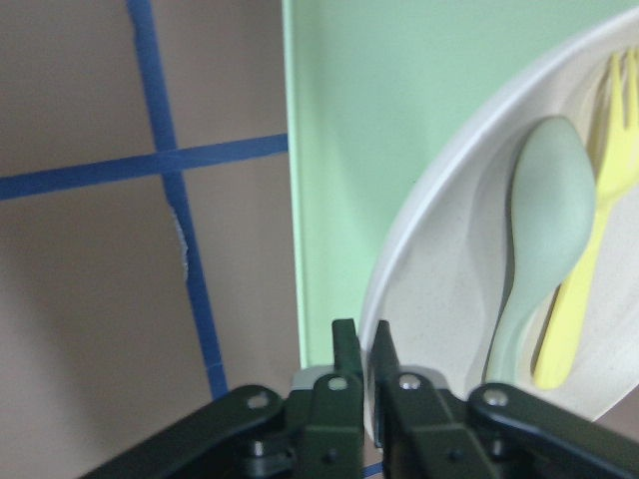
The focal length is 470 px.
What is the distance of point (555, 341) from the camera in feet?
0.689

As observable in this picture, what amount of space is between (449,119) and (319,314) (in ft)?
0.433

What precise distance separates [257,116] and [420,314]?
0.400ft

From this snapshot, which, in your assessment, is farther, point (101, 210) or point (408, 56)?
point (408, 56)

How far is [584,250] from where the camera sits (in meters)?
0.189

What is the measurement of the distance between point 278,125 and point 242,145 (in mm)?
20

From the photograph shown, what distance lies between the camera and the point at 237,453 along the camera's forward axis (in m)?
0.099

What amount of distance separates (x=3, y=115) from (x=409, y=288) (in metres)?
0.179

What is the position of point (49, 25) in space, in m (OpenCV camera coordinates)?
(-0.112, -0.086, 0.187)

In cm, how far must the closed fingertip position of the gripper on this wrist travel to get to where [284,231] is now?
10.5

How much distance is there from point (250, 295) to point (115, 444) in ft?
0.374

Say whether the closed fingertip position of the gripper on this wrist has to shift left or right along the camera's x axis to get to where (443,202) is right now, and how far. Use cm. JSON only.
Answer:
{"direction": "right", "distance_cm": 2.7}

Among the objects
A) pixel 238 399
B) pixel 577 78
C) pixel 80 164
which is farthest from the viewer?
pixel 80 164

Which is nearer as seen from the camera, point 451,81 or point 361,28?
point 361,28

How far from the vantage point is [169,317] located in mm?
246

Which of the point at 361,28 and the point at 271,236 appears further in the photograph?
the point at 271,236

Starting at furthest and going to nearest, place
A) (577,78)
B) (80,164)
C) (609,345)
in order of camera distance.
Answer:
(609,345), (80,164), (577,78)

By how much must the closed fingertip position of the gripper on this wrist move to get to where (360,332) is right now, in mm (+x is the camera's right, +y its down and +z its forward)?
(-1, -10, -17)

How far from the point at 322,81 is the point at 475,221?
110 millimetres

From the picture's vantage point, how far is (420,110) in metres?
0.250

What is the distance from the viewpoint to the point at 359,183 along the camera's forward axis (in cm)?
25.3

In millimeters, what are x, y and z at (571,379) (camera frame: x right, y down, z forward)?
(120, 70, 230)

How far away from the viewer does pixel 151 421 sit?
10.35 inches

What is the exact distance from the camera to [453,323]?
186 millimetres

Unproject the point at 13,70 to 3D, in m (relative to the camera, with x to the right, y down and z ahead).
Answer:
(-0.127, -0.068, 0.188)

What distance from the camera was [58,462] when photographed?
254 mm

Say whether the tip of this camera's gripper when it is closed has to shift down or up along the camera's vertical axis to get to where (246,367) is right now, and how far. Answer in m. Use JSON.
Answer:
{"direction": "down", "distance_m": 0.036}
